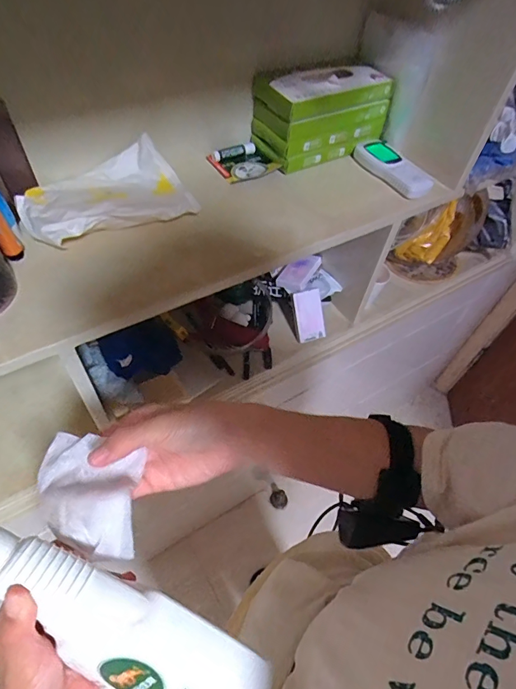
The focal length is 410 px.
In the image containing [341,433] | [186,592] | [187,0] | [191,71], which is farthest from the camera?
[186,592]

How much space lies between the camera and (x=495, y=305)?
1300 mm

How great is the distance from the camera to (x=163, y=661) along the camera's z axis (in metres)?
0.243

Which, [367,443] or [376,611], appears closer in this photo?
[376,611]

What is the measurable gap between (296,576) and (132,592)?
251 mm

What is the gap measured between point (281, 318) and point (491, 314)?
3.048 ft

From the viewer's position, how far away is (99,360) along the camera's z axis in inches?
22.40

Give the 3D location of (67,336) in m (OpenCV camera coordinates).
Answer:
(-0.192, -0.008, 0.417)

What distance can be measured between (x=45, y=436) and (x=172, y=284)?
330 mm

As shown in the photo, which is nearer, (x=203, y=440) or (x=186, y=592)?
(x=203, y=440)

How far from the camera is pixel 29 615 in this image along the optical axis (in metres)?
0.235

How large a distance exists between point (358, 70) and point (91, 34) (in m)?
0.513

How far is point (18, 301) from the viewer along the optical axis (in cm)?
43.7

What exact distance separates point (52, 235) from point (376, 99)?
516 millimetres

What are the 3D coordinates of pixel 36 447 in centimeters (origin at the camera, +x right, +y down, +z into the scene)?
(-32.6, 15.2, 60.5)

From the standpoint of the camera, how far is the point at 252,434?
0.323 meters

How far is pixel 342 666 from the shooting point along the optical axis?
0.771ft

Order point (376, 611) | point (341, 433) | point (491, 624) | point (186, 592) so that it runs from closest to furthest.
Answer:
point (491, 624)
point (376, 611)
point (341, 433)
point (186, 592)

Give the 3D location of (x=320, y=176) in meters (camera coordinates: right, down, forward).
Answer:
(0.096, -0.258, 0.634)

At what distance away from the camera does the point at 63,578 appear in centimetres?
24.7

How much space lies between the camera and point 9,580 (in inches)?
9.52

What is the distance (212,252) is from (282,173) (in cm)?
20.9

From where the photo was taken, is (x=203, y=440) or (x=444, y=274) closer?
(x=203, y=440)
